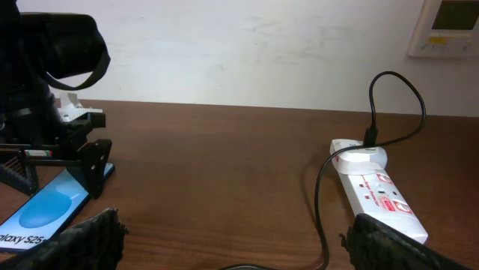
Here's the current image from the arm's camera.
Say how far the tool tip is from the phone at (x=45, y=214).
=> 12.7 inches
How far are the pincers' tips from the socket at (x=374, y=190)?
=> 11.4 inches
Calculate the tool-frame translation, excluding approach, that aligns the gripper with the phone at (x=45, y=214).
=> left 9.5 inches, down 5.7 inches
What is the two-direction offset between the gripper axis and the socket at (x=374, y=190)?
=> right 7.1 inches, down 5.1 inches
